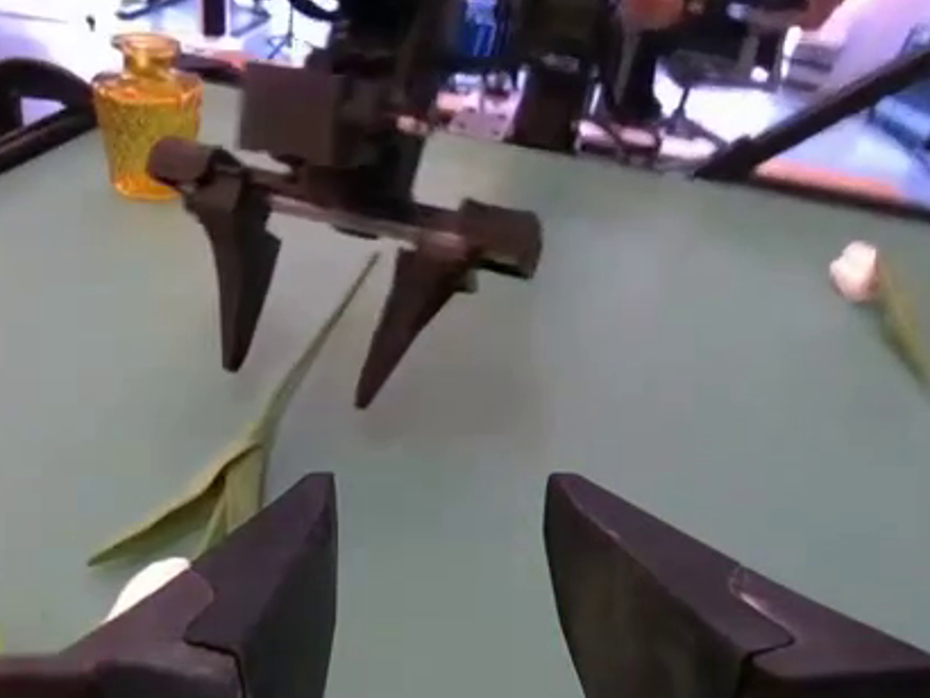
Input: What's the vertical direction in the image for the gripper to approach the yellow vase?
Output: up
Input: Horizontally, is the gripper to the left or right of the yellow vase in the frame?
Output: right
